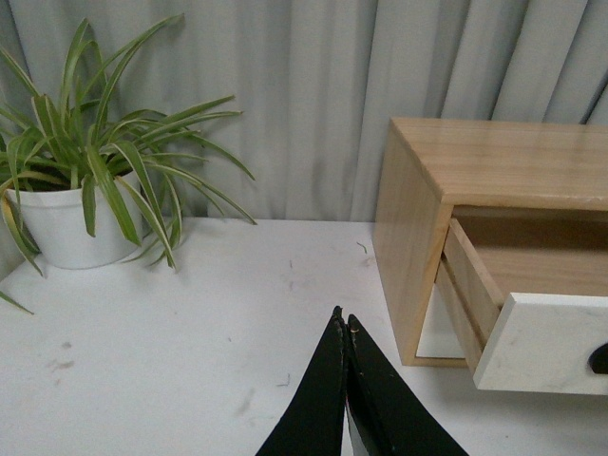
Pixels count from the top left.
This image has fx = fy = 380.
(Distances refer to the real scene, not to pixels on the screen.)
> Please estimate how far the spot at [541, 337] lies from the spot at [416, 320].
About 16.5 cm.
> The spot at [451, 427]: more than 70 cm from the lens or not? (yes/no)
No.
> The spot at [416, 320] is how far from the camera?
About 38.6 cm.
> From the camera, how far is the spot at [337, 322]?
About 9.2 cm.
> How far off is the spot at [179, 324] from whoever took this picture?
About 46.8 cm.
> Please estimate how far the spot at [451, 427] lies from the spot at [23, 66].
About 71.9 cm.
